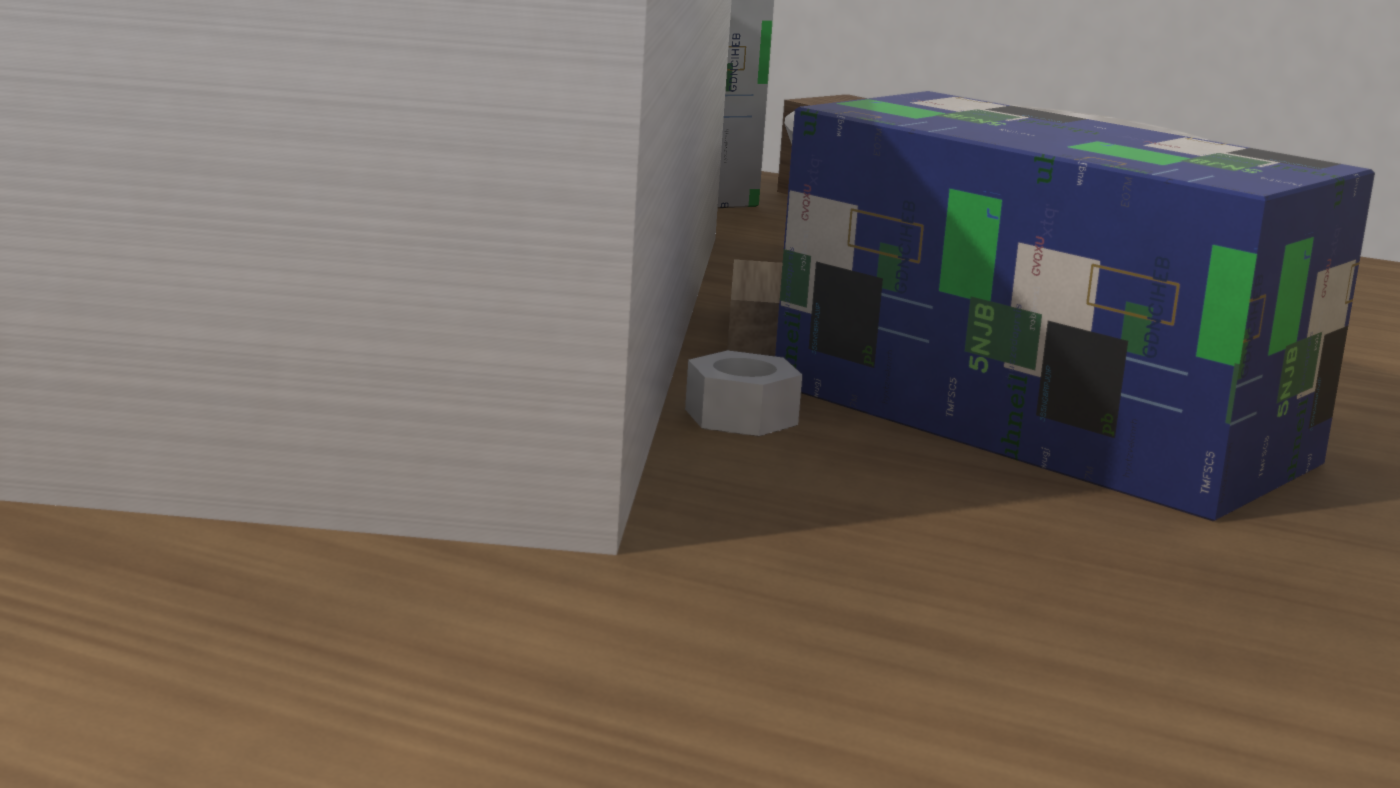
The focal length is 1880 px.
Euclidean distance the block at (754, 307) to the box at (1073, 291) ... 11.6 cm
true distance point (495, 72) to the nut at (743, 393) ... 13.1 cm
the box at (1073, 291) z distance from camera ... 44.3 cm
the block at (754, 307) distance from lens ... 53.3 cm
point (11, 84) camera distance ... 37.0 cm
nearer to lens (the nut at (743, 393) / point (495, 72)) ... Point (495, 72)
